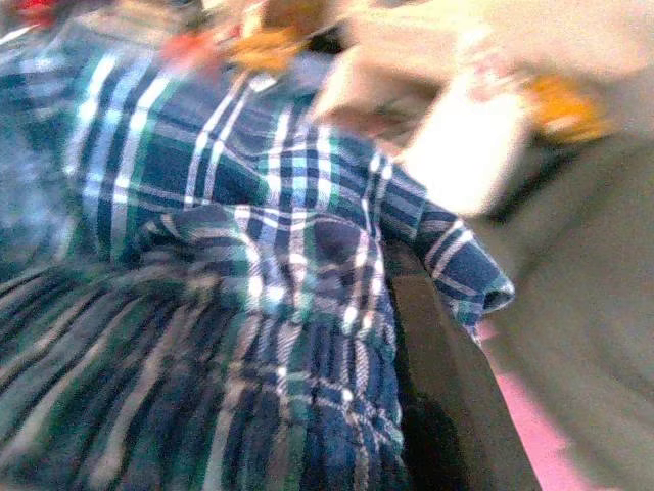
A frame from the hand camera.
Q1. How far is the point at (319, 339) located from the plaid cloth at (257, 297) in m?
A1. 0.014 meters

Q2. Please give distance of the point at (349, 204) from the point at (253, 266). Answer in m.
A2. 0.035 meters

